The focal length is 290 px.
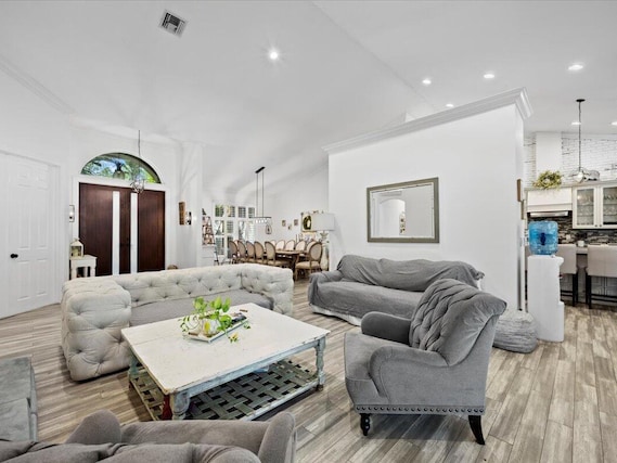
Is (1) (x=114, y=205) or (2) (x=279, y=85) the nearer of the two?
(2) (x=279, y=85)

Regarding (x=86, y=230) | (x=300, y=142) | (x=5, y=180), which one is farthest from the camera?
(x=300, y=142)

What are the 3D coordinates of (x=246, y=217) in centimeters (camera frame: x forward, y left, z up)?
(1076, 227, 52)

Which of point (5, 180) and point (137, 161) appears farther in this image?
point (137, 161)

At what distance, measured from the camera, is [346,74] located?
505 cm

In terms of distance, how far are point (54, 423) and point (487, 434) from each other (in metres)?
2.72

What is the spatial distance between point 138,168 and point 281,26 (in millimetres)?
4846

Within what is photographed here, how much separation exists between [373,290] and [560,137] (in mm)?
5138

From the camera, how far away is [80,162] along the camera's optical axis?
604 centimetres

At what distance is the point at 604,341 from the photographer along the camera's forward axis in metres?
3.17

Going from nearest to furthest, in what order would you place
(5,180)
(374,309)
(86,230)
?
(374,309) → (5,180) → (86,230)

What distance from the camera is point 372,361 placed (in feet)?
5.54

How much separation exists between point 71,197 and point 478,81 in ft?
24.8

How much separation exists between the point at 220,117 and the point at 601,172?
730cm

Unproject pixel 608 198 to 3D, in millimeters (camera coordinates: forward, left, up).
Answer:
(4899, -5126, 555)

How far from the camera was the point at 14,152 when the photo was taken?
4218 millimetres

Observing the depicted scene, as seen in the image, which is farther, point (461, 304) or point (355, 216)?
point (355, 216)

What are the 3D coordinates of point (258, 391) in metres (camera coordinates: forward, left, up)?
(2.13, 0.36, -1.17)

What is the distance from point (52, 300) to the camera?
16.1ft

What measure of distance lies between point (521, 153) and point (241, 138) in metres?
5.55

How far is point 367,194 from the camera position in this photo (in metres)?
4.82

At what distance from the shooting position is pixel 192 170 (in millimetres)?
6928

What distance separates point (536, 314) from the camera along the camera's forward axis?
3.25 m
